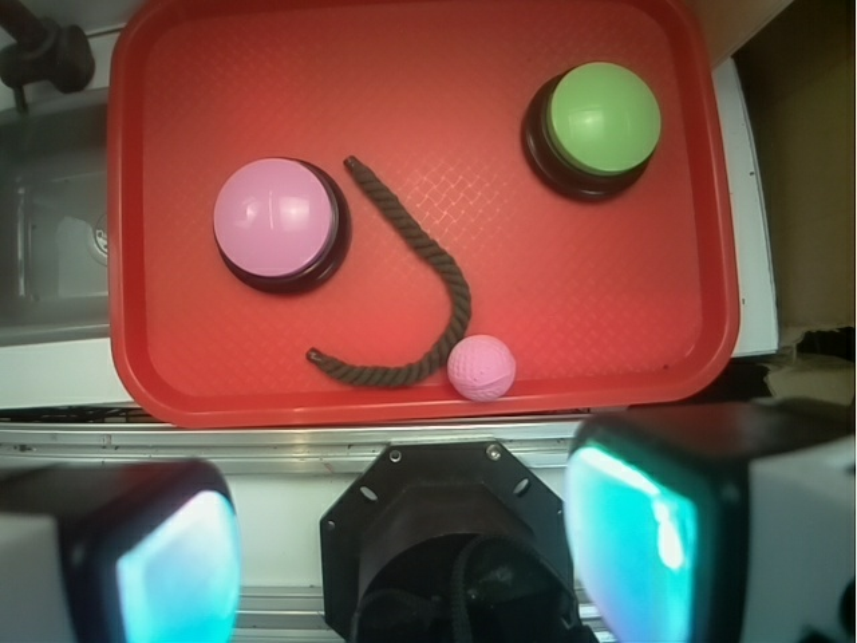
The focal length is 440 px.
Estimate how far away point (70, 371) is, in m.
0.292
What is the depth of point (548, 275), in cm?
29.2
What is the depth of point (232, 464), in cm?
28.5
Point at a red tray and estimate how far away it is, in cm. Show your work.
Position in the image: (402, 109)
Edges: (108, 215), (728, 205)
Apparent size = √((728 - 108)² + (215 - 205)²) = 620 px
Actual size ≈ 41.1 cm
Distance from the camera = focal length × actual size / apparent size = 440 × 41.1 / 620 = 29.2 cm
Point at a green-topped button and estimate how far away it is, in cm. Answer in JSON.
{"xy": [604, 119], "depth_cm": 25.8}
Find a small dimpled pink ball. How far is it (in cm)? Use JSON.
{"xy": [484, 367], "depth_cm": 26.2}
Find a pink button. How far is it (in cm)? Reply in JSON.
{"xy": [275, 219], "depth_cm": 25.5}
